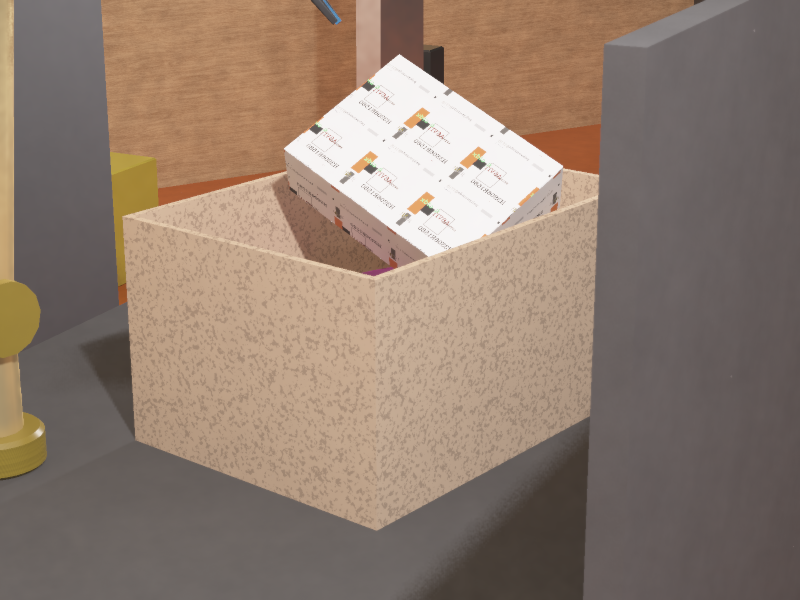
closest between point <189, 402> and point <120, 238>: Point <189, 402>.
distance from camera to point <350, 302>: 4.4ft.
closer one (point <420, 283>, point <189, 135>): Point <420, 283>.
